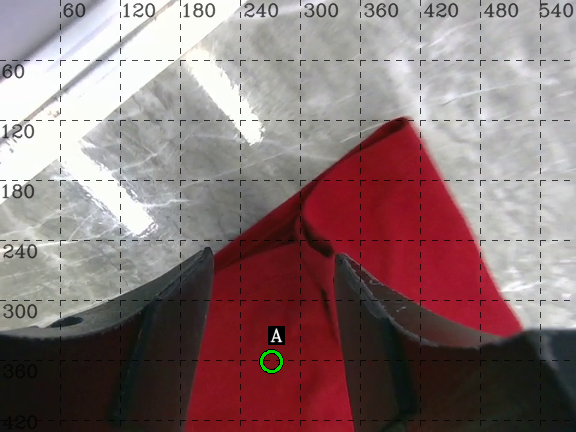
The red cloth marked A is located 5 inches from the end effector's fingertips.
